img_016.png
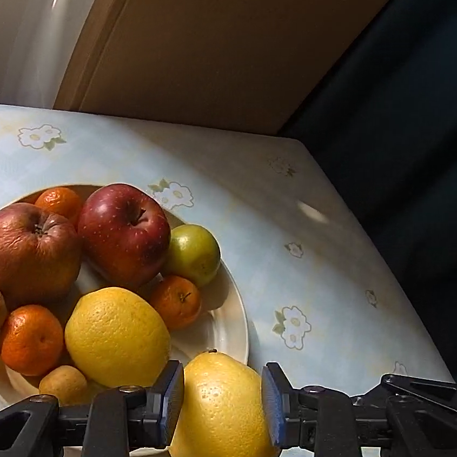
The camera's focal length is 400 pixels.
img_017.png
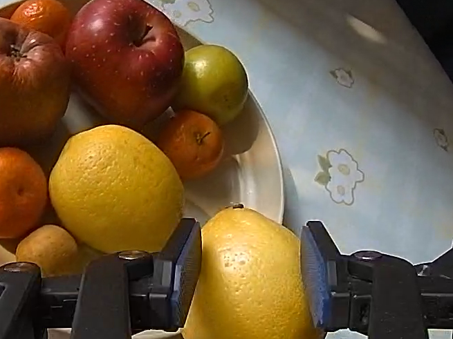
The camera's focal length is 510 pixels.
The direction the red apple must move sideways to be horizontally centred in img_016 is right.
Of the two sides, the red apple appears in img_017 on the left.
